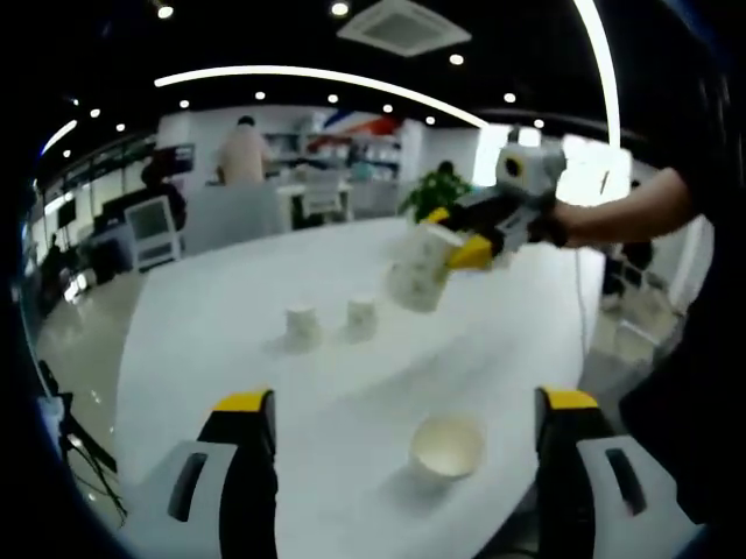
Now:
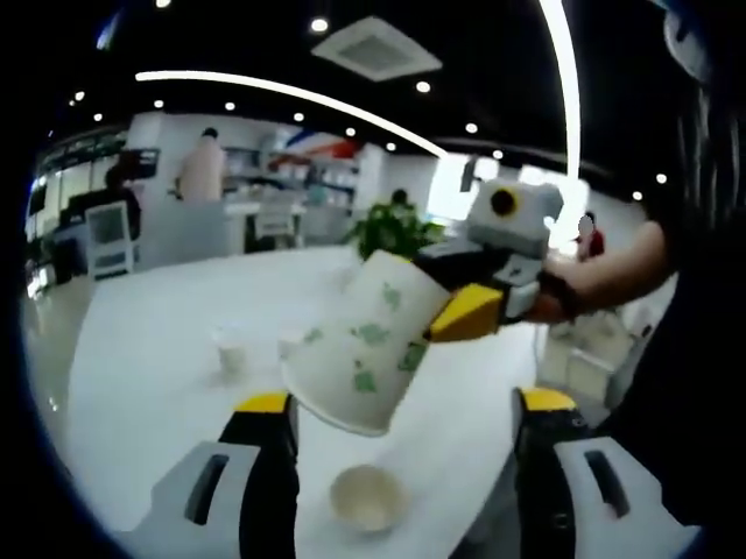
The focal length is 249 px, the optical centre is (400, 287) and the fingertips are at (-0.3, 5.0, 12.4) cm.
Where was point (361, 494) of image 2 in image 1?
[442, 438]
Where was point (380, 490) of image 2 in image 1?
[462, 434]
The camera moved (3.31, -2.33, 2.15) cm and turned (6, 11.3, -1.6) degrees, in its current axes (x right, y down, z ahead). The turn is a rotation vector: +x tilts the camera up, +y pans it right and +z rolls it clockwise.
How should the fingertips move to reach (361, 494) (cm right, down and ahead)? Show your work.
In image 1: (442, 438)
Lens distortion: too large to triangulate
Estimated depth ≈ 17.0 cm
Right of the camera ≈ -3.6 cm
Down from the camera ≈ 19.3 cm
Offset = (right, down, depth) - fingertips = (-3.6, 19.3, 17.0) - (-0.3, 5.0, 12.4) = (-3.3, 14.3, 4.6) cm
If I closed now, would that point be between the fingertips? no
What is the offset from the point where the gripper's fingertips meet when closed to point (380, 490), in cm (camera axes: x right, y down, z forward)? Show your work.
In image 1: (462, 434)
Lens distortion: too large to triangulate
Estimated depth ≈ 17.7 cm
Right of the camera ≈ -1.9 cm
Down from the camera ≈ 19.4 cm
Offset = (right, down, depth) - fingertips = (-1.9, 19.4, 17.7) - (-0.3, 5.0, 12.4) = (-1.6, 14.4, 5.3) cm
If I closed now, would that point be between the fingertips? no
